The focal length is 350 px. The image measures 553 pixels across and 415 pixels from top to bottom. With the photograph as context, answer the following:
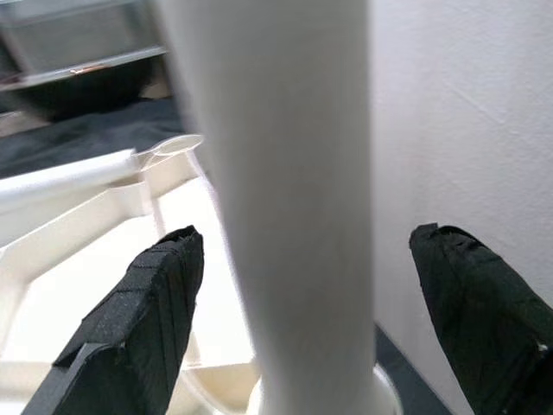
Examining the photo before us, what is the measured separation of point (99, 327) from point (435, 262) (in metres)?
0.08

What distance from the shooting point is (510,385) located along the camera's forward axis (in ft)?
0.21

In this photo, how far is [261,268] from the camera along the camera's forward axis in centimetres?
8.1

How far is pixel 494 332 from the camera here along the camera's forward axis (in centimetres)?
6.7

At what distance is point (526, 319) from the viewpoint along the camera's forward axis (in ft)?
0.20

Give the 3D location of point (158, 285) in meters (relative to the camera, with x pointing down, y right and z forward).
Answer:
(0.017, -0.024, 0.074)

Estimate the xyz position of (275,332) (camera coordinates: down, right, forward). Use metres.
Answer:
(0.034, 0.000, 0.092)

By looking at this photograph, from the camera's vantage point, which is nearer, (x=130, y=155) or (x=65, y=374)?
(x=65, y=374)

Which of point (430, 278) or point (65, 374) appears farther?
point (430, 278)

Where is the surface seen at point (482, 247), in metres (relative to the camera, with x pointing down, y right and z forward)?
(0.010, 0.050, 0.084)

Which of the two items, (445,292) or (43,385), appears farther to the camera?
(445,292)

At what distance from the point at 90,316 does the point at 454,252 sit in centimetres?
8.0

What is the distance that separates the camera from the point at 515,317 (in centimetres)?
6.3

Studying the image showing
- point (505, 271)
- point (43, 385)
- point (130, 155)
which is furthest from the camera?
point (130, 155)

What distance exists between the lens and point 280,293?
0.09 meters

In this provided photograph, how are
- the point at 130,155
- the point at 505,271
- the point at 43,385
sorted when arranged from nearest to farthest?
the point at 43,385
the point at 505,271
the point at 130,155

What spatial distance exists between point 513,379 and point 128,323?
70 mm

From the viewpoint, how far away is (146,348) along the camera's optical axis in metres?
0.07

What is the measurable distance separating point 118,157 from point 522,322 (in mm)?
312

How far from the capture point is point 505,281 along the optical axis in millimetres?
71

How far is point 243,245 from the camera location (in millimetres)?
79

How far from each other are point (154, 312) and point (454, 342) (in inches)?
2.60
